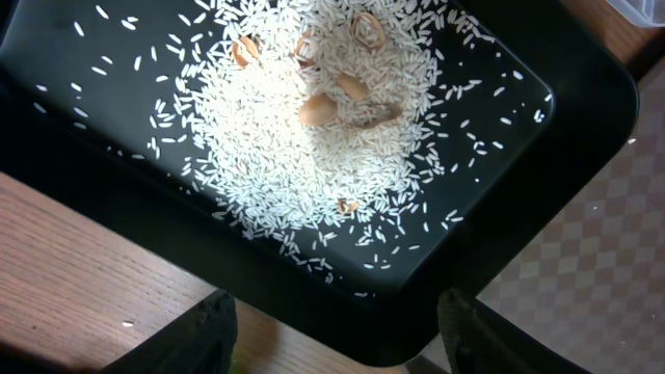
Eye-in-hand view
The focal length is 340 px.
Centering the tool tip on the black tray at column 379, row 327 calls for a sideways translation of 28 mm right.
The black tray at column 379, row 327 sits 208 mm from the camera.
